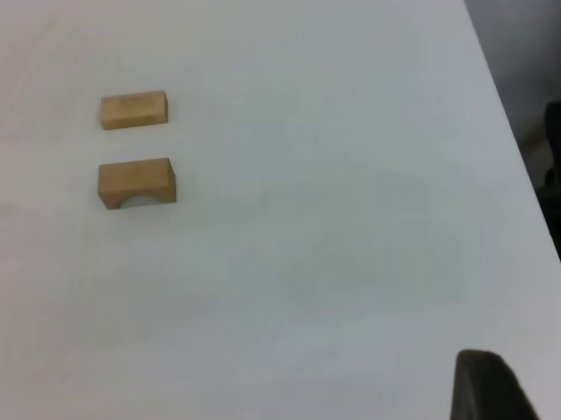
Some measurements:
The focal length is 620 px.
Give me the direct distance from point <351, 288> to point <71, 87>. I need it in m. Round it. Number only. 0.35
How long would a straight line from point <386, 41> to point <442, 319> be? I need it in m. Round it. Number only. 0.30
Give the depth of point <351, 288> relative to the camera. I need it in m. Round it. Number only. 0.50
Is point <353, 283> in front of point <71, 87>, as seen from the camera? Yes.
Taking 1 metre as the threshold, is point <386, 41> beyond it from the camera? No.
Who's farther from the camera here, point <226, 164> or point <442, 319>? point <226, 164>
Camera-to-point <237, 322> range? I need it in m. Round it. Number only. 0.49
how far is it point <237, 322> to point <226, 164>
I need it in m. Round it. Number only. 0.15
